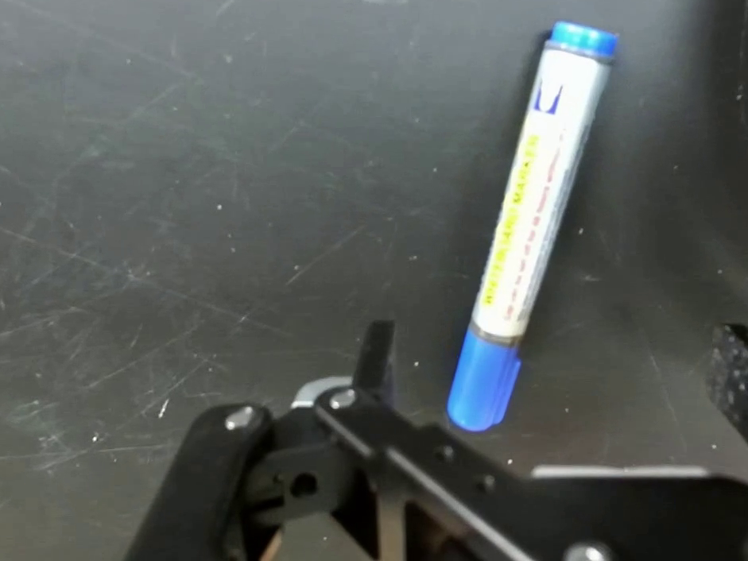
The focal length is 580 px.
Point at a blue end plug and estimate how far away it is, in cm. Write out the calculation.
Location: (584, 40)
Edges: (553, 32), (615, 48)
Apparent size = sqrt((615 - 553)^2 + (48 - 32)^2) = 64 px
True size: about 1.6 cm
Depth = focal length * true size / apparent size = 580 * 1.6 / 64 = 14.5 cm
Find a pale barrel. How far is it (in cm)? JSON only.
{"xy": [540, 187], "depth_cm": 16.1}
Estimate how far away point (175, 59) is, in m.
0.161
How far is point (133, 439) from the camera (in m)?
0.213
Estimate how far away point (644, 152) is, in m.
0.176
